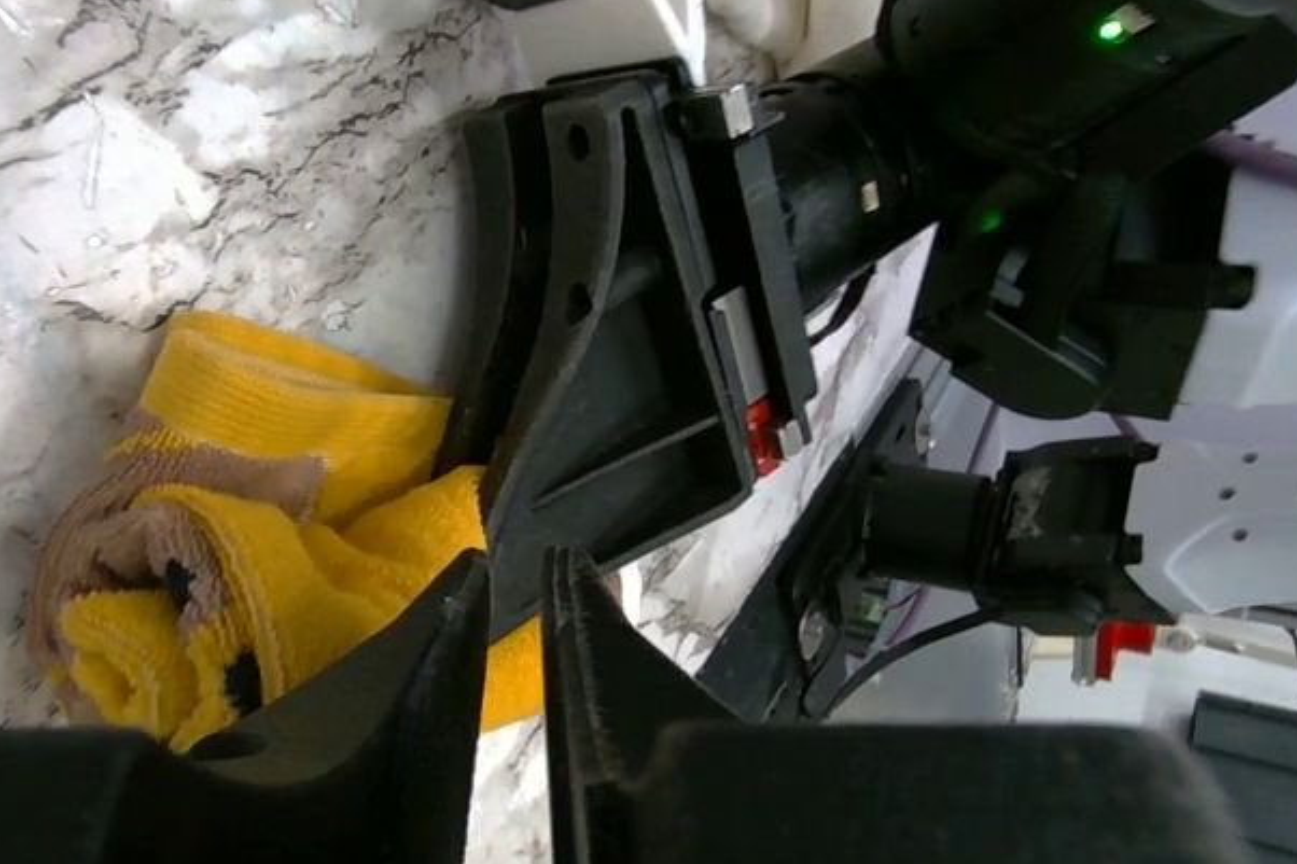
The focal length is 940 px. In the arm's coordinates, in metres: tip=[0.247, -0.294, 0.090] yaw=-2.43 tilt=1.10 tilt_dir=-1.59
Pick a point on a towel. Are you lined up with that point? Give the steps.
Towel: at (263, 531)
Spot straight below the gripper: (302, 523)
Error right in the image ≈ -0.019 m
Error up in the image ≈ 0.004 m
Image right, in the arm's axes = (cos(yaw), sin(yaw)) = (cos(-2.43), sin(-2.43)) = (-0.757, -0.653)
Image up, in the arm's axes = (-sin(yaw), cos(yaw)) = (0.653, -0.757)
Move = error right × image right + error up × image up = -0.019 × (-0.757, -0.653) + 0.004 × (0.653, -0.757) = (0.017, 0.009) m
New position = tip + move = (0.247, -0.294) + (0.017, 0.009) = (0.264, -0.285) m
Distance to move = √(0.017² + 0.009²) = 0.019 m
Lined up (within 0.02 m)? 0.019 < 0.02, so yes
